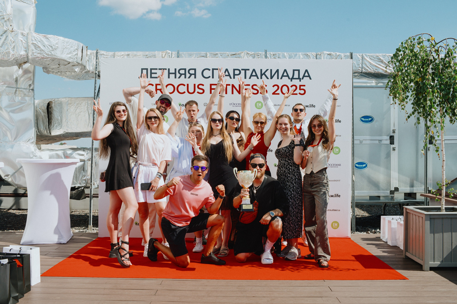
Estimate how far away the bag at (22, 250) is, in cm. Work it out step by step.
Endpoints: (31, 245), (31, 285)
Real span ≈ 36.1 cm
Span in pixels = 285 - 245 = 40 px
Focal length ≈ 360 px
Depth = focal length · real span / span in pixels = 360 · 36.1 / 40 = 324.9 cm
